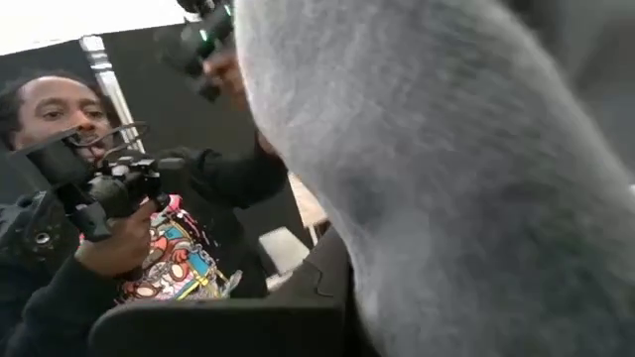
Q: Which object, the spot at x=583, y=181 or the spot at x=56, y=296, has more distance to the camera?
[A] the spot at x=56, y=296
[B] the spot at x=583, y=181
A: [A]
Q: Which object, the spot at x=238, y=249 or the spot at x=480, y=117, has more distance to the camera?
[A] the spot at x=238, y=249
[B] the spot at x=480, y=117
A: [A]
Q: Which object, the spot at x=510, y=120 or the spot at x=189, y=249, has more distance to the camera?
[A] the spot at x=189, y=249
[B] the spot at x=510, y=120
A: [A]
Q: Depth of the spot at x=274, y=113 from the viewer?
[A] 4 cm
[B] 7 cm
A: [B]
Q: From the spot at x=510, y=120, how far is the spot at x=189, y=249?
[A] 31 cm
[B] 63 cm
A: [B]
